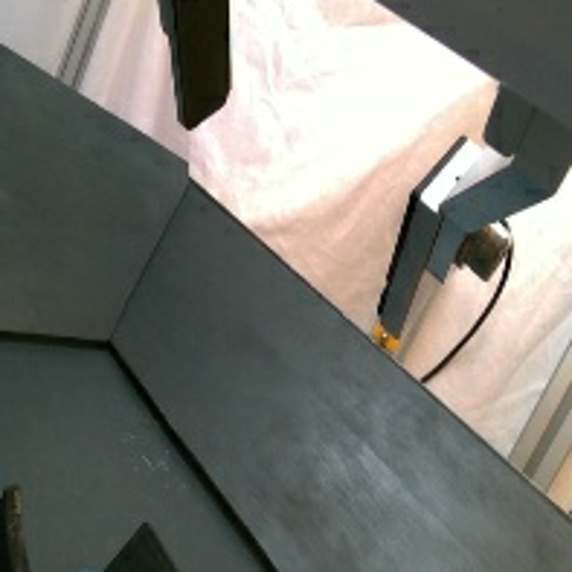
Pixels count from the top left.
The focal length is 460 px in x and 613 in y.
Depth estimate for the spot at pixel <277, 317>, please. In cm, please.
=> ~49.6 cm
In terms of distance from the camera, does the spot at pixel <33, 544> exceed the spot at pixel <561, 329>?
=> no
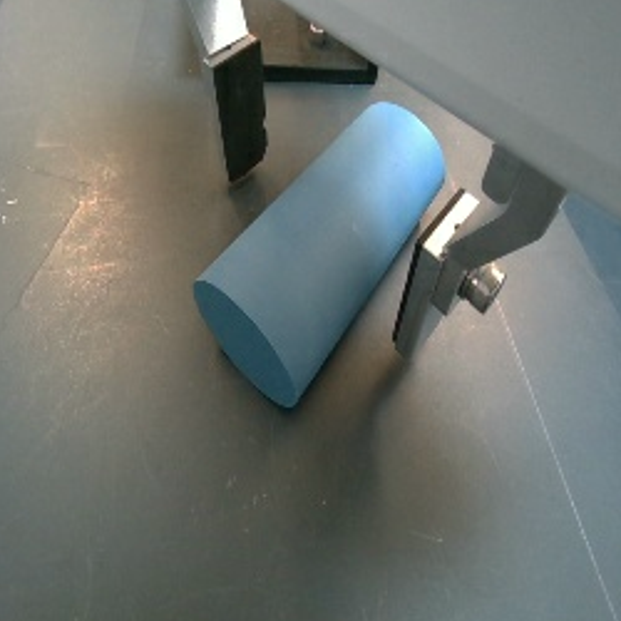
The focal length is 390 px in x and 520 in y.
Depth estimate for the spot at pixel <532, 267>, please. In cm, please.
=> ~16.7 cm
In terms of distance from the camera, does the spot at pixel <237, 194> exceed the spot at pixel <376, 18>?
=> yes
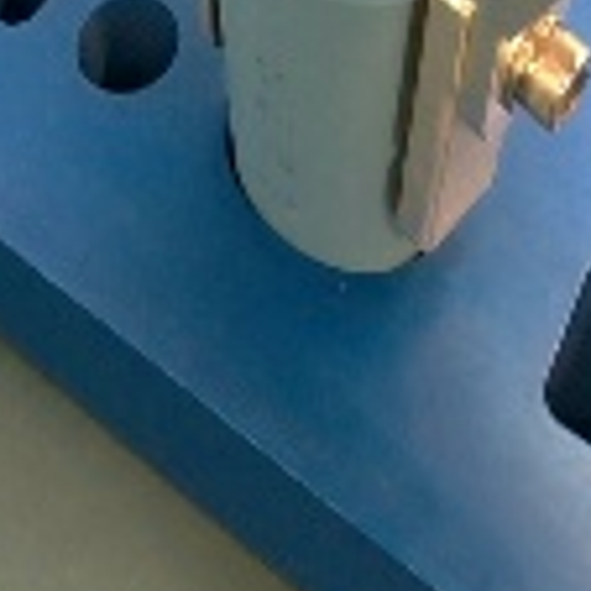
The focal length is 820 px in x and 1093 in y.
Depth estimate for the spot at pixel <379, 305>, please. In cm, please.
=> ~15.0 cm
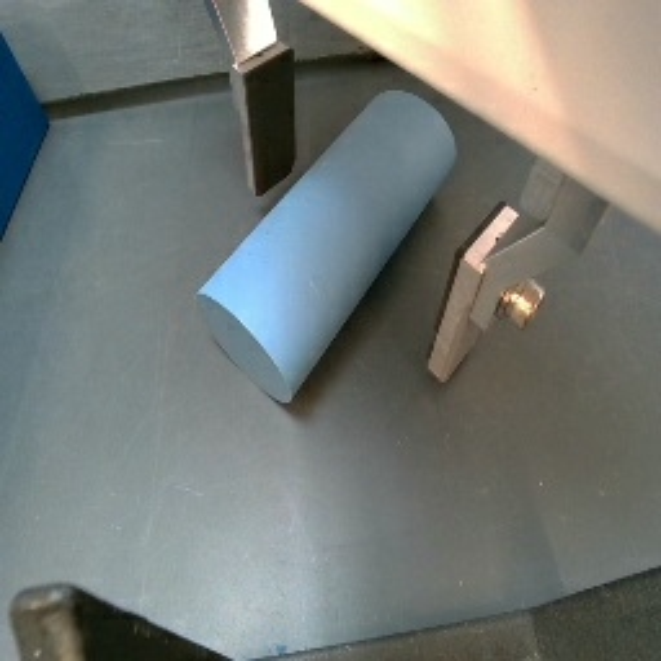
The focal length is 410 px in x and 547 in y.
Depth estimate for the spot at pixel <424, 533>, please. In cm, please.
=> ~11.2 cm
